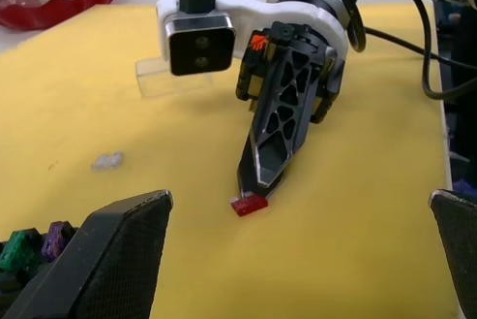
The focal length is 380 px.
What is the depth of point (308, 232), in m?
0.189
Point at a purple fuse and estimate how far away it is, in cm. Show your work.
Position in the image: (55, 236)
Endpoints: (43, 257), (67, 221)
Apparent span = sqrt((67 - 43)**2 + (257 - 221)**2) = 43 px
Actual span ~ 1.6 cm
Distance = focal length * actual span / apparent span = 380 * 1.6 / 43 = 14.1 cm
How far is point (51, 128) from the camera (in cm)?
30.9
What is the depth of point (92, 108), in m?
0.334
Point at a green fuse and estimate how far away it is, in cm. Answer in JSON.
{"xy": [14, 248], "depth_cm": 14.7}
